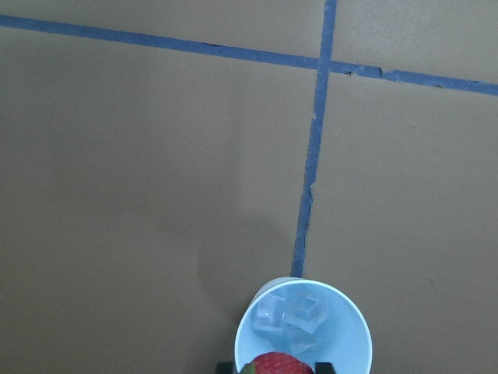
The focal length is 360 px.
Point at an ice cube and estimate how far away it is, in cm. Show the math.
Position in the image: (268, 311)
Edge pixels: (254, 313), (284, 314)
Span in the image = sqrt((284 - 254)**2 + (314 - 313)**2) = 30 px
Actual span ~ 2.3 cm
Depth = focal length * actual span / span in the image = 360 * 2.3 / 30 = 27.6 cm
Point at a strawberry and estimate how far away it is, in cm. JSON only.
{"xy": [274, 362], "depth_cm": 16.2}
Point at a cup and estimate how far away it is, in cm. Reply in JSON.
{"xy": [343, 344], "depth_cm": 23.6}
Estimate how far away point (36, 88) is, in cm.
30.1
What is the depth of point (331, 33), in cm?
30.8
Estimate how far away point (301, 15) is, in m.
0.309
